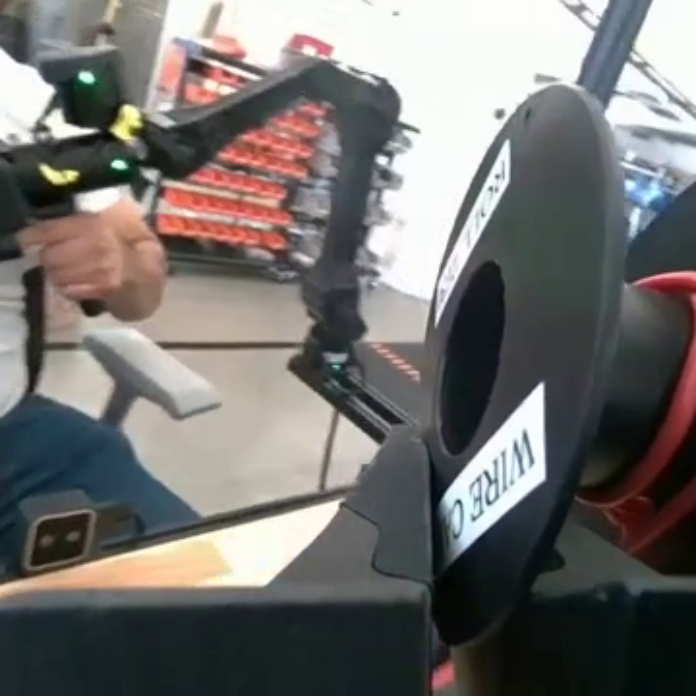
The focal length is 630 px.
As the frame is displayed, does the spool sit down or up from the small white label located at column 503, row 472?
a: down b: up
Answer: b
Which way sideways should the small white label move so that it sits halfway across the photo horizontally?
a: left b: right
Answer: a
